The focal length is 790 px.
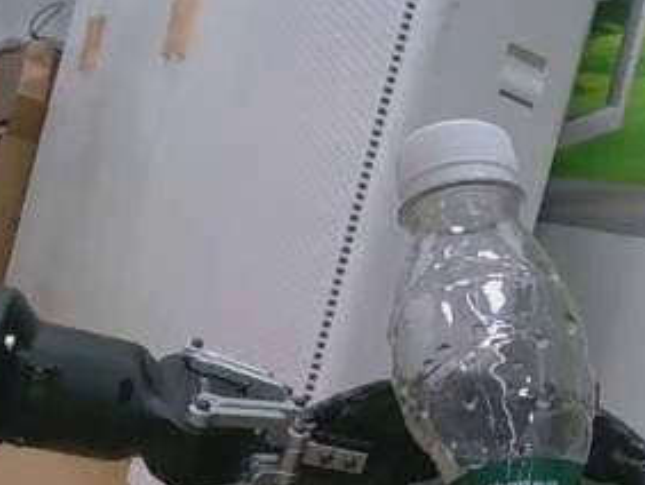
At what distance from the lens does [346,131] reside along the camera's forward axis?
1087 mm

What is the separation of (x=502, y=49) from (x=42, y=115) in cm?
206.1

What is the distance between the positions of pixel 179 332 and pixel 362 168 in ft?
1.78

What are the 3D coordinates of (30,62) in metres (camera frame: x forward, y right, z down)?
(2.678, -0.879, -0.559)

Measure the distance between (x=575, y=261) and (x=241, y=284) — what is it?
53.6 cm

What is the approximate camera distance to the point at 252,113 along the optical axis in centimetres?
137.0

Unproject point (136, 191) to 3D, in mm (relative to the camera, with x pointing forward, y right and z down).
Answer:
(1836, -390, -113)

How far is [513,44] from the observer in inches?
39.86

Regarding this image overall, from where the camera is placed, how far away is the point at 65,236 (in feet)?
7.61

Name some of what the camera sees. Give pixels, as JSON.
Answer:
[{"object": "bottle", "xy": [490, 337]}]

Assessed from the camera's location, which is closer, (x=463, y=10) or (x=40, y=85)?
(x=463, y=10)

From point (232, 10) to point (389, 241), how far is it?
2.511 feet

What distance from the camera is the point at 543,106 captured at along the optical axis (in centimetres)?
105.3

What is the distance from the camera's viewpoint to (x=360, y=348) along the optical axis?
0.99 m

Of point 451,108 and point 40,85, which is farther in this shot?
point 40,85

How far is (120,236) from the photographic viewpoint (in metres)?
1.88

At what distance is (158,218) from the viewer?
1666 mm
